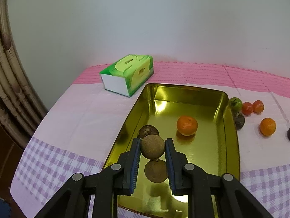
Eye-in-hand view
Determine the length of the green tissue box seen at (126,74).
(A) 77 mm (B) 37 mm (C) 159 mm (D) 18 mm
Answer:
(C) 159 mm
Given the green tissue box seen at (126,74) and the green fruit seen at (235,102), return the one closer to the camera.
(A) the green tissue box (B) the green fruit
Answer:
(B) the green fruit
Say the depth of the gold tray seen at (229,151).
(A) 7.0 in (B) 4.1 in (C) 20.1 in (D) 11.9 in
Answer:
(A) 7.0 in
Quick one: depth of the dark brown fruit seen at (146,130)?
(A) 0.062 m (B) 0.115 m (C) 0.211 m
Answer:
(C) 0.211 m
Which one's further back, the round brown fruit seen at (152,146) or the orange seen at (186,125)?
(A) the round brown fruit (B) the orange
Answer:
(B) the orange
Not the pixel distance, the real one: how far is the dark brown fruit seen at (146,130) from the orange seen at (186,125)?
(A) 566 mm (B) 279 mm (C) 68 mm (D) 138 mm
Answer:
(C) 68 mm
